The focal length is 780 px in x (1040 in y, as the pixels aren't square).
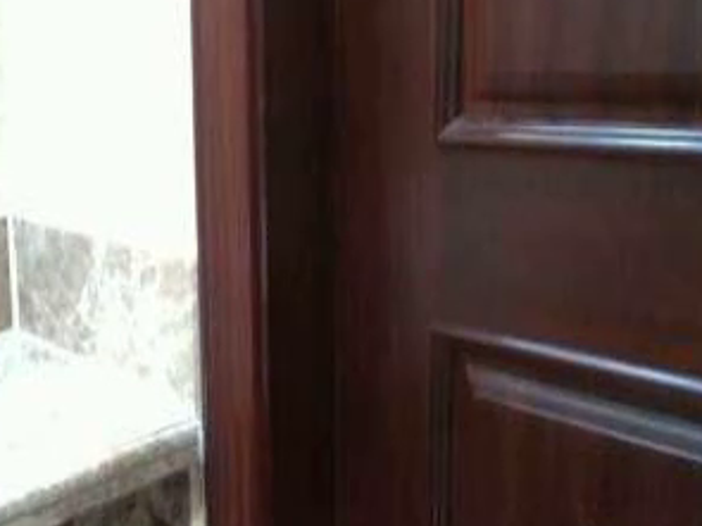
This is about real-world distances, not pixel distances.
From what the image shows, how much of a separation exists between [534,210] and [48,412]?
0.487 meters

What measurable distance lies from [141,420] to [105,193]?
8.52 inches

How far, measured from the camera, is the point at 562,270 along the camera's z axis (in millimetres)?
623

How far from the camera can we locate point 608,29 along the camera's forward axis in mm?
586

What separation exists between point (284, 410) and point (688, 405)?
0.362m

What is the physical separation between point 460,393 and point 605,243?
6.69 inches

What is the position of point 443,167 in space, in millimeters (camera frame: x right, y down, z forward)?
(83, -63, 687)

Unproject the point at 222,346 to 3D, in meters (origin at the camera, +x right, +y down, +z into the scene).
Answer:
(-0.120, 0.059, 0.727)

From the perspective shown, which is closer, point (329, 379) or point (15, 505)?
point (15, 505)

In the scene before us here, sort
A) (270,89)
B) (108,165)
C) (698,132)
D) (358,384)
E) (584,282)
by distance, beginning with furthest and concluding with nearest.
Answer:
1. (108,165)
2. (358,384)
3. (270,89)
4. (584,282)
5. (698,132)

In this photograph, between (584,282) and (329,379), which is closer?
(584,282)

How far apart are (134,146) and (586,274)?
0.476 meters

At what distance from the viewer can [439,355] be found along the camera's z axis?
70.6 centimetres

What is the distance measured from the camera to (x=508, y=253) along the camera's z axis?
0.654 metres

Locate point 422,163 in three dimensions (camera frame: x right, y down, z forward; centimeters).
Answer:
(6.5, -6.7, 70.1)

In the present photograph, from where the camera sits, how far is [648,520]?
59.2 cm

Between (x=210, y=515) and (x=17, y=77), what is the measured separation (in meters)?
0.494

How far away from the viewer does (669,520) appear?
1.906ft

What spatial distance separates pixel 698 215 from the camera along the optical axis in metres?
0.553

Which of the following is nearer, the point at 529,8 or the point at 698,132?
the point at 698,132

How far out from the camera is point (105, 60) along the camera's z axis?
850 millimetres

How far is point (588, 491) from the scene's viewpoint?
24.48 inches

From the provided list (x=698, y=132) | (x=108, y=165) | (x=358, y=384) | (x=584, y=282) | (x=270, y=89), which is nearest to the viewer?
(x=698, y=132)
